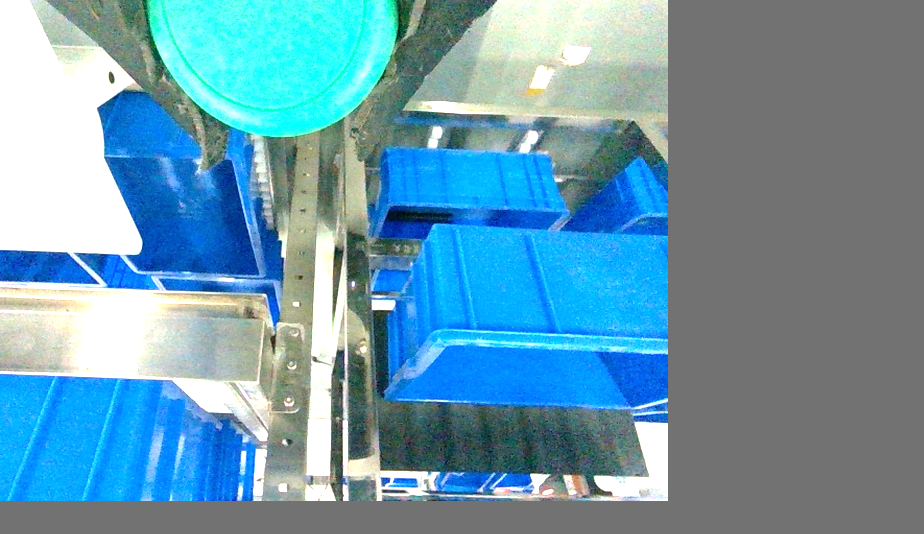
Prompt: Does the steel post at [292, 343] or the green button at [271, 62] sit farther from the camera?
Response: Looks like the steel post.

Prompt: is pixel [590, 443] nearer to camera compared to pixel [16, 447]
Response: no

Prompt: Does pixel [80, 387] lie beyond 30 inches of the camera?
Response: no

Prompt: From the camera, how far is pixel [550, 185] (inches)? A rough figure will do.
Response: About 36 inches.

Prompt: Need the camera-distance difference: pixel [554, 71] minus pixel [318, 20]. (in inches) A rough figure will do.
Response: Close to 39 inches.

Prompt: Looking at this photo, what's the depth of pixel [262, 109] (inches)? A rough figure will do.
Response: The camera is 3 inches from pixel [262, 109].

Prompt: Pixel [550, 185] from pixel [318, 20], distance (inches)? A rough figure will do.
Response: That's roughly 38 inches.

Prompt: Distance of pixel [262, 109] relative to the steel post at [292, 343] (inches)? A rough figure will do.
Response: About 21 inches.

